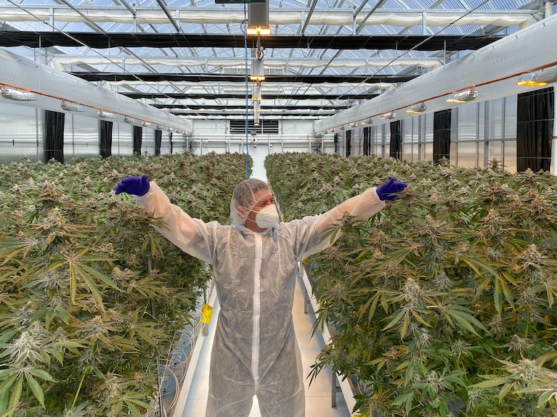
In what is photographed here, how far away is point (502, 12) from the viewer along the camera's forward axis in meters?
8.60

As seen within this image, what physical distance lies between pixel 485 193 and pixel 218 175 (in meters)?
4.23

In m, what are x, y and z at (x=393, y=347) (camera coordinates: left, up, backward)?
(-0.38, -0.46, -1.56)

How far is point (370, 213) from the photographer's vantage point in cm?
221

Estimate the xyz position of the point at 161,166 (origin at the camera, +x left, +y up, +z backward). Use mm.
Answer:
(1612, 581, -6513)

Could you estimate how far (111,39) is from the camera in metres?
8.83

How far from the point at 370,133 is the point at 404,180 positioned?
67.1 feet

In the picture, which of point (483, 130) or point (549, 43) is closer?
point (549, 43)

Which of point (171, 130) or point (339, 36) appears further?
point (171, 130)

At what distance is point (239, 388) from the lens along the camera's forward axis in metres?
2.15

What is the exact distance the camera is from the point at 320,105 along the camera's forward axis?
24.8 metres

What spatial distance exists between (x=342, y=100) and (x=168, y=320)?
75.3 ft

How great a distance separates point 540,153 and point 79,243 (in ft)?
30.6

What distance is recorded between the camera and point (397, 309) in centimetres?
168

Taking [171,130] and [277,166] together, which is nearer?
[277,166]

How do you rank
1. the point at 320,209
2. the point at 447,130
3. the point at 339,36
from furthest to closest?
the point at 447,130 → the point at 339,36 → the point at 320,209

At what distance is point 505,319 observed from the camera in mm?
1519

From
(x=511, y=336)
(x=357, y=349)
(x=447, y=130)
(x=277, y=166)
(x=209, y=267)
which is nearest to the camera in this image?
(x=511, y=336)

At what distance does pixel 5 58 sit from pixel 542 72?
29.9ft

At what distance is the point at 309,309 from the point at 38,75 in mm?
8361

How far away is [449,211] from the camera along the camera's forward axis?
206 cm

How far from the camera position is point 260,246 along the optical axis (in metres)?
2.13

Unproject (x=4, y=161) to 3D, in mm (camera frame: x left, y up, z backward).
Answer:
(6671, 1150, -11545)
